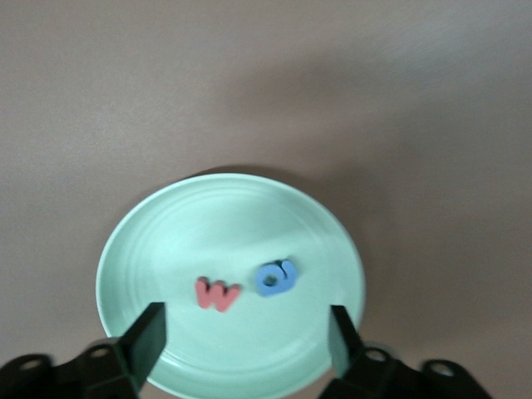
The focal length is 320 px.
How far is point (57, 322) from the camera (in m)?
0.27
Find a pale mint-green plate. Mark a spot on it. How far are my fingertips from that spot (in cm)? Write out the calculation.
Where the fingertips would meet: at (248, 324), depth ≈ 16.4 cm
Pale mint-green plate: at (213, 226), depth ≈ 24.8 cm
Forward = object depth − fingertip depth = 24.8 − 16.4 = 8.4 cm
Right of the fingertips ≈ -3.2 cm
Down from the fingertips ≈ -4.4 cm
Total distance = √(forward² + right² + down²) = √(8.4² + (-3.2)² + (-4.4)²) = 10.0 cm
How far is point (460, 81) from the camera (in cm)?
23.2
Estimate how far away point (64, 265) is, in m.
0.26
